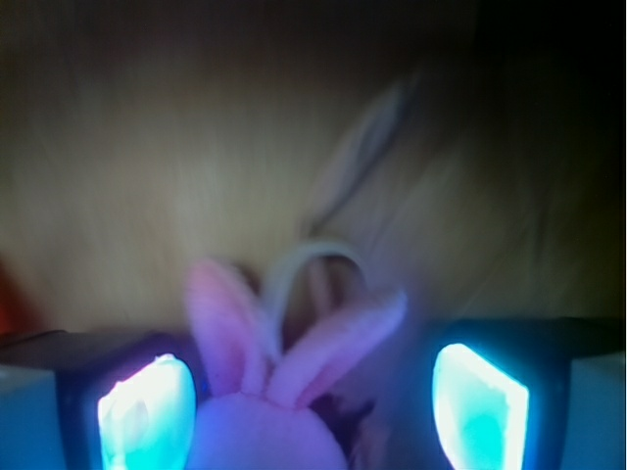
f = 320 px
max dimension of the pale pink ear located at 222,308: 1.2 inches.
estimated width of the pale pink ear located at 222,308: 0.6 inches.
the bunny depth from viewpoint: 2.8 inches.
